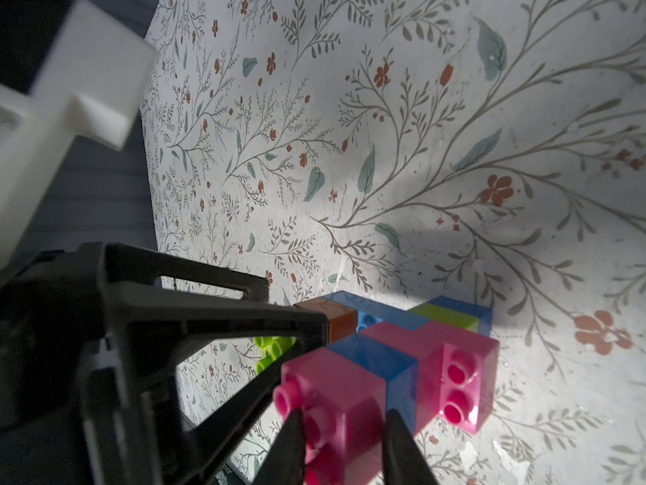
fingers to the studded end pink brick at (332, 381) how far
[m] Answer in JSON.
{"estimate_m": 0.016}
